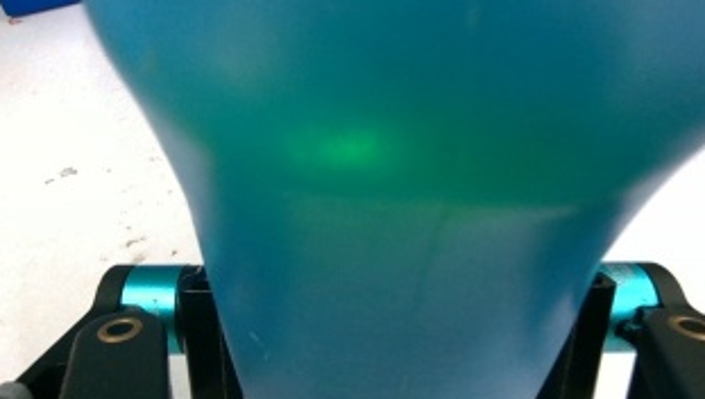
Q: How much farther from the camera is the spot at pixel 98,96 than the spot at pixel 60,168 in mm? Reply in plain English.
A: The depth of the spot at pixel 98,96 exceeds that of the spot at pixel 60,168 by 43 millimeters.
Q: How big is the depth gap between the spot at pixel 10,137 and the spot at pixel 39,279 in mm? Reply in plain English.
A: Measured from the camera, the spot at pixel 10,137 sits behind the spot at pixel 39,279 by 63 millimeters.
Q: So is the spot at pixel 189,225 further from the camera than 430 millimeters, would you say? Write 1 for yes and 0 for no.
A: 0
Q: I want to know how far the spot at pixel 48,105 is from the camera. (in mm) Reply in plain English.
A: As far as I can tell, the spot at pixel 48,105 is 281 millimeters from the camera.
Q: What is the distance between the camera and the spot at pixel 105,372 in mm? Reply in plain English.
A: The camera's distance to the spot at pixel 105,372 comes out to 58 millimeters.
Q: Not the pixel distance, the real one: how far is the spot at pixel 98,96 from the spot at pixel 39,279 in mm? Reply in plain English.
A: Measured point to point, the spot at pixel 98,96 and the spot at pixel 39,279 are 132 millimeters apart.
